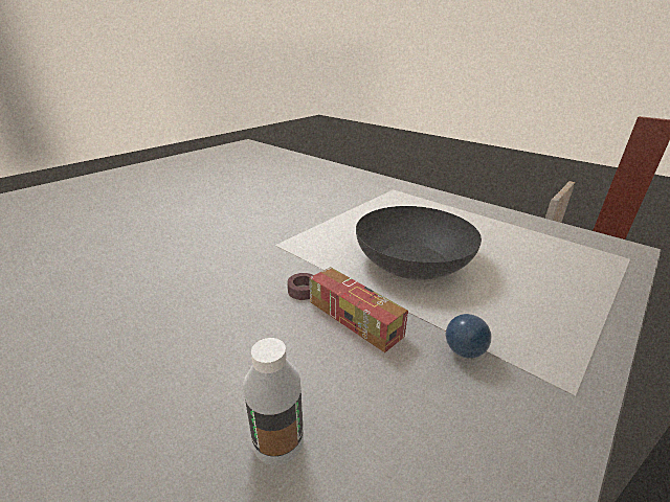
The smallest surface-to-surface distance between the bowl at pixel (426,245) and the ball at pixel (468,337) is 10 centimeters.
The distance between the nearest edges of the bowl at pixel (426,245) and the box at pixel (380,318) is 7 centimeters.
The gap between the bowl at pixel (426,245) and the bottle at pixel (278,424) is 27 centimeters.
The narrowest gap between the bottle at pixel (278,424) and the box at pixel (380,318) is 15 centimeters.
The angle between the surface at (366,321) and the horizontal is 90°.
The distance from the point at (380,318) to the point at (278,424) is 20 centimeters.
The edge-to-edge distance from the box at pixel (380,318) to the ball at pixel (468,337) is 5 centimeters.
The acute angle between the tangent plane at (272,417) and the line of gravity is 0°.
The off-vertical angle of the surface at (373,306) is 90°.
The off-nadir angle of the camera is 60°.
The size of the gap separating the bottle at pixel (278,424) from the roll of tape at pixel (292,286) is 21 centimeters.
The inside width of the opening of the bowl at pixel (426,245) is 22 centimeters.
